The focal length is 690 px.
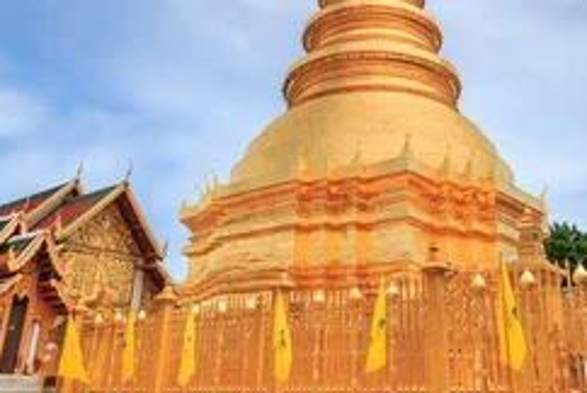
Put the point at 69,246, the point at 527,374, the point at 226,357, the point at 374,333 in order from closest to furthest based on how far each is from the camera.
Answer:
the point at 527,374 < the point at 374,333 < the point at 226,357 < the point at 69,246

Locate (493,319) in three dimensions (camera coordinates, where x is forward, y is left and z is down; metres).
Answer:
(6.78, -1.99, 1.18)

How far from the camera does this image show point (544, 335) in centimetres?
616

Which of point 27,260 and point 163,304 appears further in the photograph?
point 27,260

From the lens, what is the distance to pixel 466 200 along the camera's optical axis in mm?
16894

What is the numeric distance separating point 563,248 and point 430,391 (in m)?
22.2

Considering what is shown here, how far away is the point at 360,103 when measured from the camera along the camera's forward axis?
18.6 m

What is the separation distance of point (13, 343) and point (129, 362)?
319 cm

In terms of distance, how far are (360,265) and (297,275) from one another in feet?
4.88

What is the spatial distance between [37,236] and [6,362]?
2169mm

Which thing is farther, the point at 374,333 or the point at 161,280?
the point at 161,280

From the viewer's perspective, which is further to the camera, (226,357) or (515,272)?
(226,357)

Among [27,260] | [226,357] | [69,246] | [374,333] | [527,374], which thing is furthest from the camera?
[69,246]

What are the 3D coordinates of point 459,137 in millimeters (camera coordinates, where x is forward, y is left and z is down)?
(18227, -4554, -1619)

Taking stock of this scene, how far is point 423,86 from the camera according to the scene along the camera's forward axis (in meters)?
19.5

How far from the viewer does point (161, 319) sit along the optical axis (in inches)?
416

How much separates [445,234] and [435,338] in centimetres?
980

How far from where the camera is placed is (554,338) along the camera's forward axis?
6073 millimetres

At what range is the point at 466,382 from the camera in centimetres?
685

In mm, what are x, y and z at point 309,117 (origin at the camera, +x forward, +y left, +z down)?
(18916, -500, -2209)

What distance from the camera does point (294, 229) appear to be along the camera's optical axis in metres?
16.9

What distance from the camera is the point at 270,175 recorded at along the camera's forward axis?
17.8 m

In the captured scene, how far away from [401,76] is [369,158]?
11.7 feet
